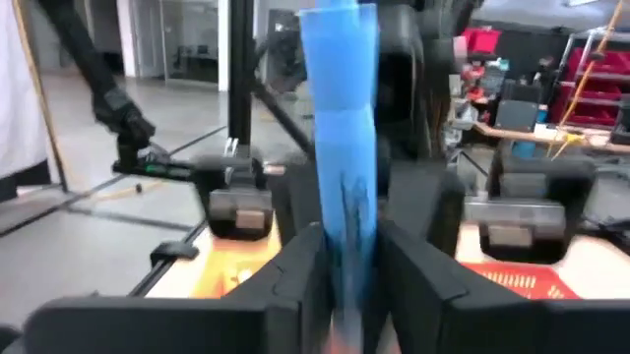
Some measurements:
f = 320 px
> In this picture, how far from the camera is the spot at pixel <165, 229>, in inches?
around 78.2 inches
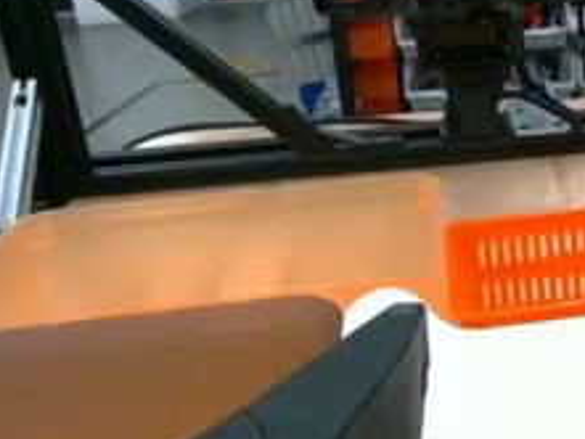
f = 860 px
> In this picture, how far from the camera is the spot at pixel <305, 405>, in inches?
around 3.1 inches
